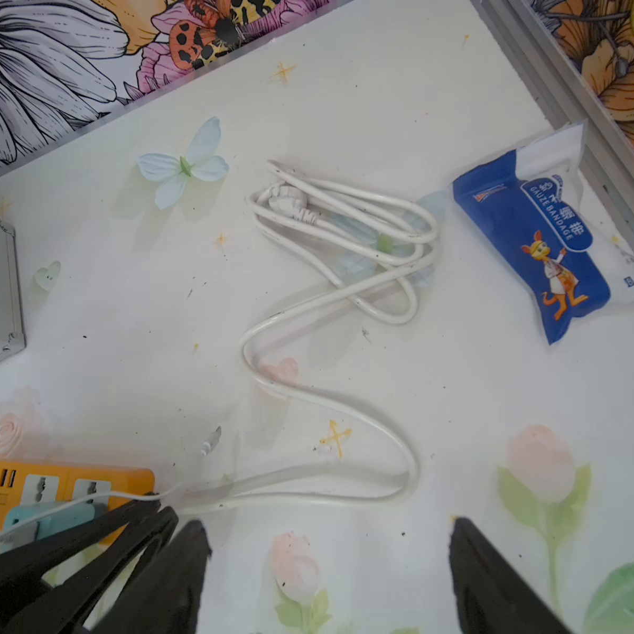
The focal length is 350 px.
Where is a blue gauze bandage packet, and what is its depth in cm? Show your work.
Location: (559, 243)
Edges: (512, 150), (597, 309)
Span in the image = √((597 − 512)² + (309 − 150)²) = 180 px
Actual span ≈ 13.1 cm
Distance from the camera = focal length × actual span / span in the image = 350 × 13.1 / 180 = 25.5 cm
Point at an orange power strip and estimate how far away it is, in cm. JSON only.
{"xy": [6, 485], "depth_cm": 29.7}
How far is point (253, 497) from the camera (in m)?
0.271
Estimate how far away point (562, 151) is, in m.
0.278
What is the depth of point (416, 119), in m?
0.350
